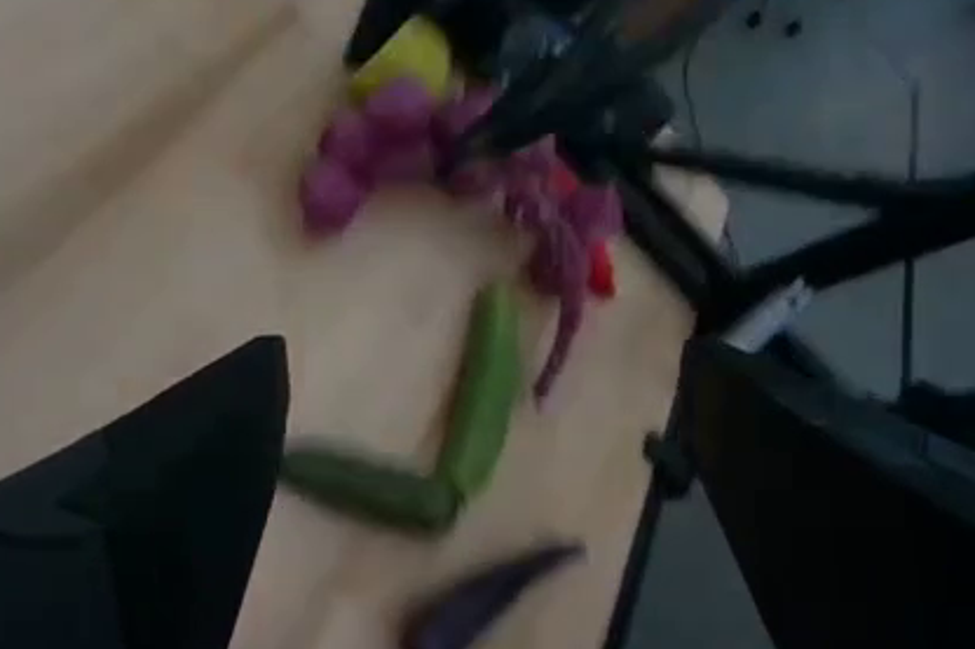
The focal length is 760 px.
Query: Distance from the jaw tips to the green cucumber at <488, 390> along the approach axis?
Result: 36.3 cm
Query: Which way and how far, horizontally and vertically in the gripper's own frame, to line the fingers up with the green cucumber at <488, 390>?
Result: right by 3.5 cm and down by 21.9 cm
